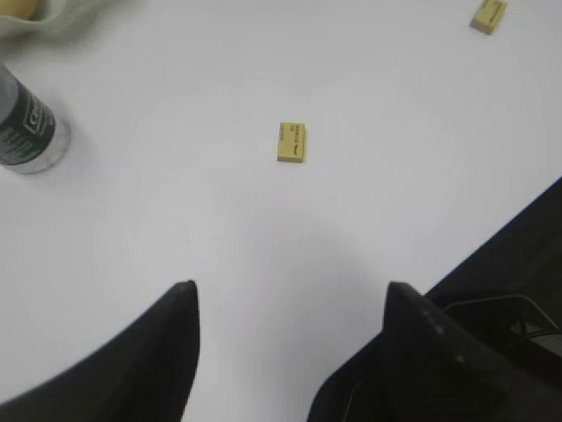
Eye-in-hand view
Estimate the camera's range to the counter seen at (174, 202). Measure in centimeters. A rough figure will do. Around 36 cm.
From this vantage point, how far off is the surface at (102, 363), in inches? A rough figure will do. Around 3 in.
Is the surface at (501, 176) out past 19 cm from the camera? Yes.
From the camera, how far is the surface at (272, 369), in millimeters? The surface at (272, 369) sits about 319 mm away.
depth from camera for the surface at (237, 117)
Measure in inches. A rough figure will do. Somewhere near 15 in.
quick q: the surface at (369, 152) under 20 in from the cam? Yes.
